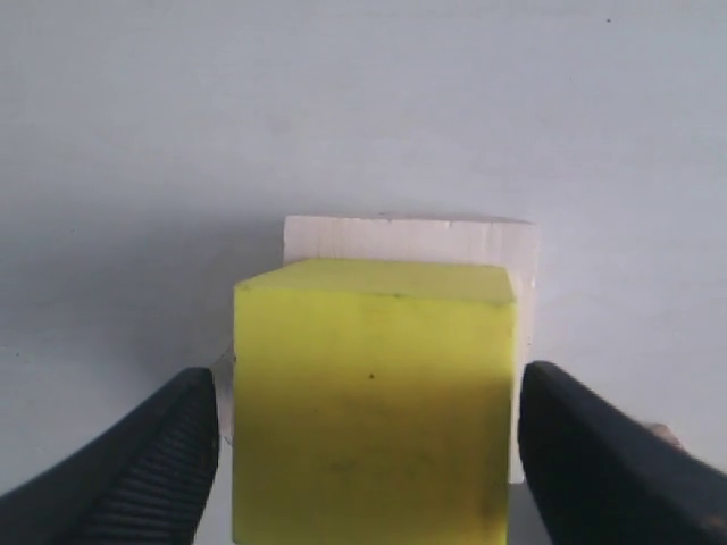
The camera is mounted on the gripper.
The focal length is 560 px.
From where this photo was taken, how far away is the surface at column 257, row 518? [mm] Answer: 124 mm
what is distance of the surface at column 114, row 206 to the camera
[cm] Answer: 29.3 cm
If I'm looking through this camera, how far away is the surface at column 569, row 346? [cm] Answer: 24.5 cm
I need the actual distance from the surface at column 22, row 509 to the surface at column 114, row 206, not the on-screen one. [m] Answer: 0.246 m
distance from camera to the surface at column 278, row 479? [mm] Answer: 123 mm
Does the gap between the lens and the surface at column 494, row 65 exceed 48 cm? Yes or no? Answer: no
